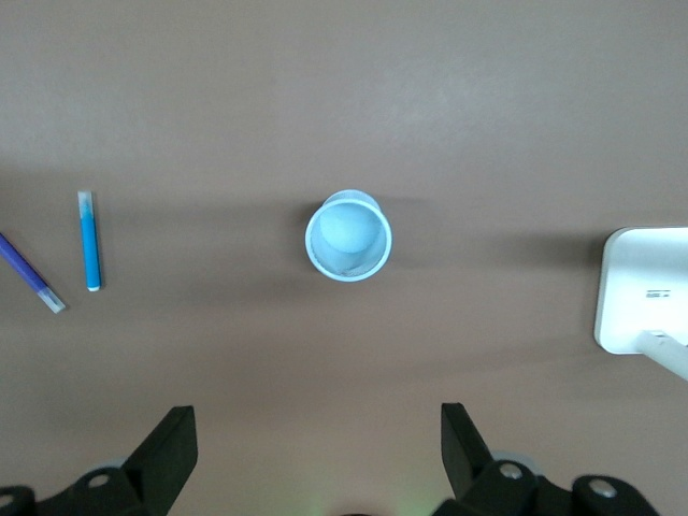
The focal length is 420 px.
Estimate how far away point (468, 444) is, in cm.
11.9
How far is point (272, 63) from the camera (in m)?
0.482
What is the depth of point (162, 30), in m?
0.476
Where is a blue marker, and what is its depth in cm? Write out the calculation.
Position in the image: (89, 239)
Endpoints: (85, 192), (94, 290)
Apparent size = √((94 − 85)² + (290 − 192)²) = 98 px
Actual size ≈ 13.0 cm
Distance from the camera = focal length × actual size / apparent size = 420 × 13.0 / 98 = 55.7 cm
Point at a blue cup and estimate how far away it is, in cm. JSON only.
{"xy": [347, 231], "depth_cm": 52.3}
